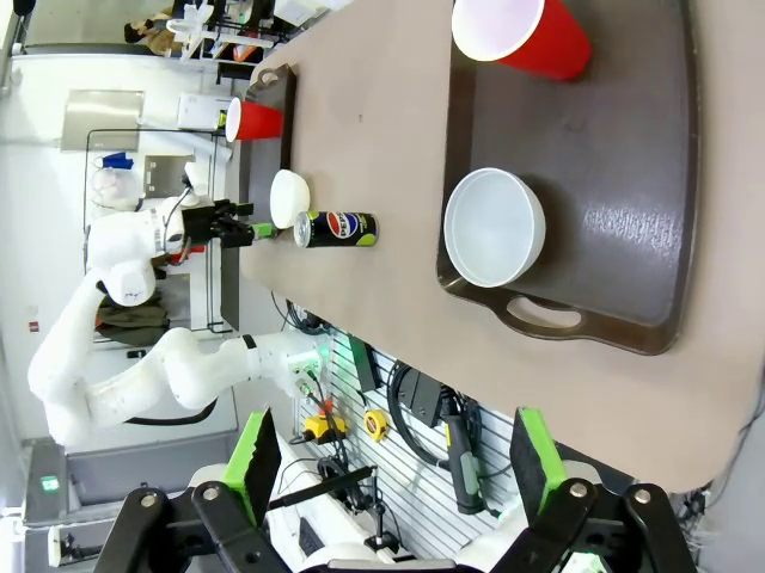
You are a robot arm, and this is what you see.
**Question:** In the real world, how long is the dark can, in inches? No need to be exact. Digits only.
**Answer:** 5

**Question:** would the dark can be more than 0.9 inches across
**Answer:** Yes

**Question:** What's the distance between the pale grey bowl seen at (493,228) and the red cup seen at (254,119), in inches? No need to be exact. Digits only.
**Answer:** 24

